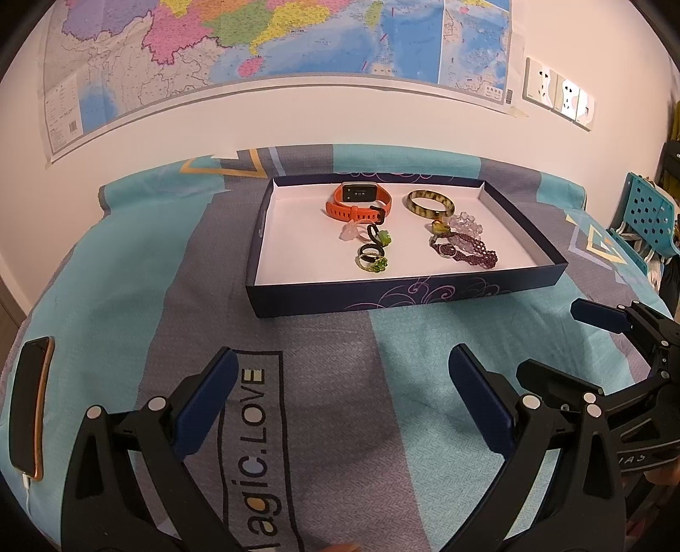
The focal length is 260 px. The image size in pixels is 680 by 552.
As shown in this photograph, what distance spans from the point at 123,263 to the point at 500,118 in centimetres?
60.0

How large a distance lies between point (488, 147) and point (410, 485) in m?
0.49

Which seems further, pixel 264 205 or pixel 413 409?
pixel 264 205

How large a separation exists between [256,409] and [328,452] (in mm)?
48

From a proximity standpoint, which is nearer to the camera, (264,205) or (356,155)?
(264,205)

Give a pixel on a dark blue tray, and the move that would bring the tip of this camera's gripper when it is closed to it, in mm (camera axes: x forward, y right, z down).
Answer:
(383,293), offset (48, 29, -21)

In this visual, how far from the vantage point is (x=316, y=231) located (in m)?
0.26

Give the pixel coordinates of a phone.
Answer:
(30, 404)

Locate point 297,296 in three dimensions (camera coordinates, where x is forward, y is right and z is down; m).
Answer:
(0.170, -0.029, 0.015)

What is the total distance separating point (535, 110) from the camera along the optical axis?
1.041 ft

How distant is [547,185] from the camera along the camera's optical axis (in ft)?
1.32

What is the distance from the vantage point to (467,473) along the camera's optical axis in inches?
4.02

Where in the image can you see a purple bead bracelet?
[472, 255]

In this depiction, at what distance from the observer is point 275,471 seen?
0.344 feet

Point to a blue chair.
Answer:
(646, 221)

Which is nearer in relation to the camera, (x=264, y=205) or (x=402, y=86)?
(x=264, y=205)

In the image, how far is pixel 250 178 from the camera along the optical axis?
1.188ft

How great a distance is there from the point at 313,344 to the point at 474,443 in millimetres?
123

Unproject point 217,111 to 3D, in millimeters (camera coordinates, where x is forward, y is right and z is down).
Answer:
(302, -186, -243)

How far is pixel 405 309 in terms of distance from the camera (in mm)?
192

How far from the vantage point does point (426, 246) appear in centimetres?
24.9

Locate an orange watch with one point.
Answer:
[359, 200]

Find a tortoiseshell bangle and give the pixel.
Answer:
(430,203)
